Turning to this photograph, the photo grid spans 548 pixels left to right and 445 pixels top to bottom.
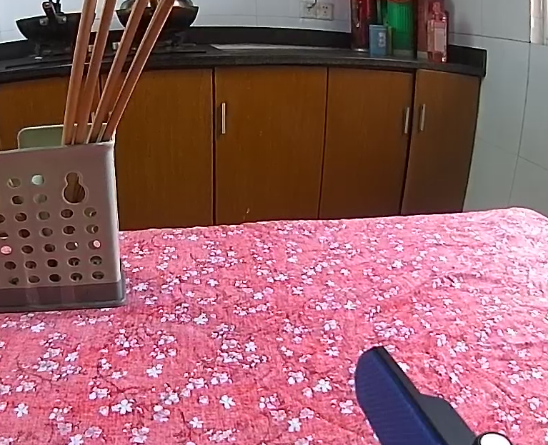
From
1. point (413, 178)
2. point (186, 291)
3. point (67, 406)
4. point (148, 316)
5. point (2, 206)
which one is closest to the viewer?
point (67, 406)

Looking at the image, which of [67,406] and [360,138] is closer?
[67,406]

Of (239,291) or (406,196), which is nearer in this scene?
(239,291)

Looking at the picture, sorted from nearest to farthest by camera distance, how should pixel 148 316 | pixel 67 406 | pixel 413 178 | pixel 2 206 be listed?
pixel 67 406, pixel 2 206, pixel 148 316, pixel 413 178

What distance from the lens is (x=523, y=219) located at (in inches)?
23.83

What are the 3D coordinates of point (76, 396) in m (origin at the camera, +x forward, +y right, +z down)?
(0.247, -0.122, 0.113)

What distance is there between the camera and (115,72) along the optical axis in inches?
10.15

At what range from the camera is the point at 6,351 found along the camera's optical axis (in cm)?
27.0

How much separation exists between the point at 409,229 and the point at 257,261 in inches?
8.65

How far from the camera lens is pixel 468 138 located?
1806mm

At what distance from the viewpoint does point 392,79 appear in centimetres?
159.6

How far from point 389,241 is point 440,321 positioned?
156 mm

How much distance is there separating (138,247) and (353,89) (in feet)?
4.319

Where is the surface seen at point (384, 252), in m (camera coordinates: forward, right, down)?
(0.477, 0.123, 0.032)

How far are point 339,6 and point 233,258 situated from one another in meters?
1.927

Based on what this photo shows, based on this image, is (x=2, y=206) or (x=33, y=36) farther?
(x=33, y=36)

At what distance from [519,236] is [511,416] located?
1.170 ft

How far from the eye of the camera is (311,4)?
1.942 metres

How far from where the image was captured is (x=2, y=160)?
26.5 cm

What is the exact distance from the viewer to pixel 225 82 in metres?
1.434

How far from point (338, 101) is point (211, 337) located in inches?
54.55

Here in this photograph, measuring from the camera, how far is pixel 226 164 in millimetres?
1553

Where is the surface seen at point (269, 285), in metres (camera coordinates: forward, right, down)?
(0.401, -0.003, 0.057)
